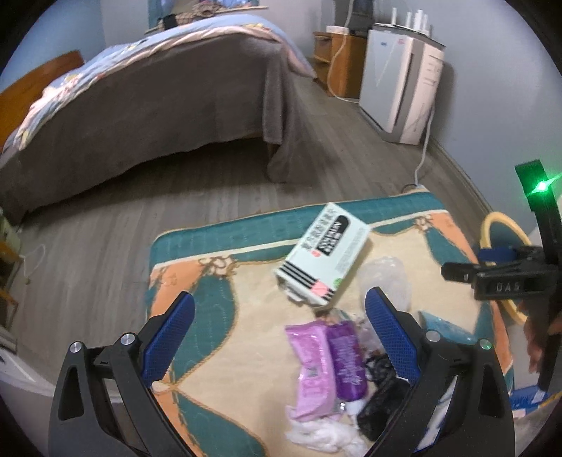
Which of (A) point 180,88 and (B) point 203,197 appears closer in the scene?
(A) point 180,88

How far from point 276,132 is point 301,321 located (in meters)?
0.521

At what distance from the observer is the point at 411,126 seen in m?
0.843

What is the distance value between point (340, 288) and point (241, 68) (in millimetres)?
575

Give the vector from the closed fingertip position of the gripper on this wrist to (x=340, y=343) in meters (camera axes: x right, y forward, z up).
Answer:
(0.061, 0.066, -0.080)

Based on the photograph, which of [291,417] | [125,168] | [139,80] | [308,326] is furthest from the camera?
[125,168]

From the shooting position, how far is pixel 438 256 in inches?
10.79

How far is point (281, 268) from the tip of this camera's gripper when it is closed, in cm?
12.4

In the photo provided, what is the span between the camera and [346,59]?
106.2 centimetres

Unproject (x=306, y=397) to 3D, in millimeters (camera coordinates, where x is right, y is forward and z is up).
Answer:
(24, 167, -162)

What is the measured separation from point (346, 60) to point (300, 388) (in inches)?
64.60

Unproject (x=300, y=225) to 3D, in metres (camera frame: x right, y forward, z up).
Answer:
(0.026, 0.303, 0.010)

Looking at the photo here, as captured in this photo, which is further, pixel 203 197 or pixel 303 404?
pixel 203 197

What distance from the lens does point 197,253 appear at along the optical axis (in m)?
0.275

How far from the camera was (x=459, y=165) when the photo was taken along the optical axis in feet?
2.381

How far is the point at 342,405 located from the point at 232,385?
119mm

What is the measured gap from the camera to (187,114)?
534mm

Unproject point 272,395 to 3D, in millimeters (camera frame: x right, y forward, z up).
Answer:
(-10, 183, -174)

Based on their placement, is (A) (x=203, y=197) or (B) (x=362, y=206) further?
(A) (x=203, y=197)

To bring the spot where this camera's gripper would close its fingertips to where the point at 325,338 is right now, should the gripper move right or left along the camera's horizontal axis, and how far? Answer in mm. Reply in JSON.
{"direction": "right", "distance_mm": 46}

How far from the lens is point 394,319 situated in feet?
0.261

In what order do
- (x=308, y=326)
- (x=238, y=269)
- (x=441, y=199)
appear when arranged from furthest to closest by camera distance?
1. (x=441, y=199)
2. (x=238, y=269)
3. (x=308, y=326)

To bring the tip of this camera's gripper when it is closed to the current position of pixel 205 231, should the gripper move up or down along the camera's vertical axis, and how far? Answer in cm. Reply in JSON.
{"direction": "up", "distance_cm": 3.7}

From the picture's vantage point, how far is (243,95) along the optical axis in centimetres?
51.1

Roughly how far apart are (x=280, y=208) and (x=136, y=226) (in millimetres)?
490

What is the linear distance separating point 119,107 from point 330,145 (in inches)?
33.21

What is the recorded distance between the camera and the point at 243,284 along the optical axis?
259 millimetres
